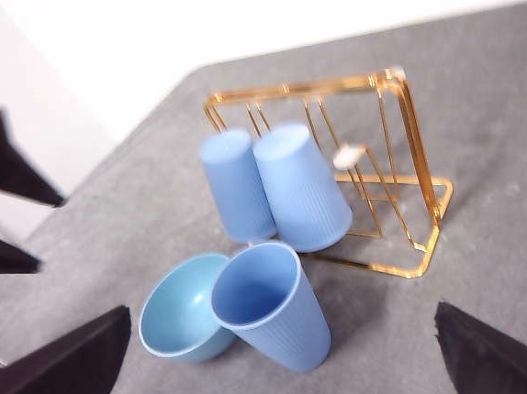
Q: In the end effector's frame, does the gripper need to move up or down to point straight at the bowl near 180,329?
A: down
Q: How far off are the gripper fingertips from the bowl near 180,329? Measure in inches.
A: 14.6 in
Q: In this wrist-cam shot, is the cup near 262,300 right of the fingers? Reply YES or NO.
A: NO
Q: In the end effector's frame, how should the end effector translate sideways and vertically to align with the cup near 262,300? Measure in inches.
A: 0.8 in to the left, 5.3 in down
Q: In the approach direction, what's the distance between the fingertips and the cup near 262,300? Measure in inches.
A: 8.8 in
